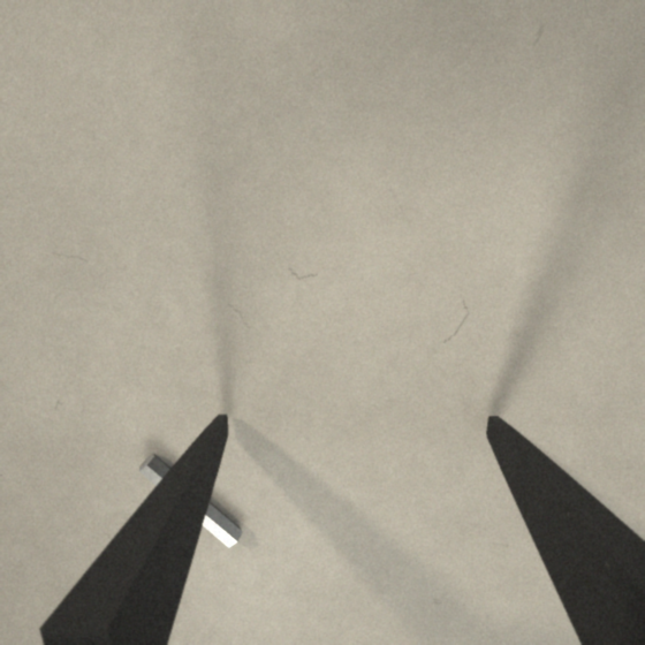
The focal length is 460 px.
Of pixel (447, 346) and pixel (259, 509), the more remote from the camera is pixel (259, 509).
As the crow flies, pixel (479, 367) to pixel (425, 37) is four inches.
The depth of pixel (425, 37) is five inches.
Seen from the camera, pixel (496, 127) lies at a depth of five inches.
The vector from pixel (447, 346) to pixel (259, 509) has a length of four inches.
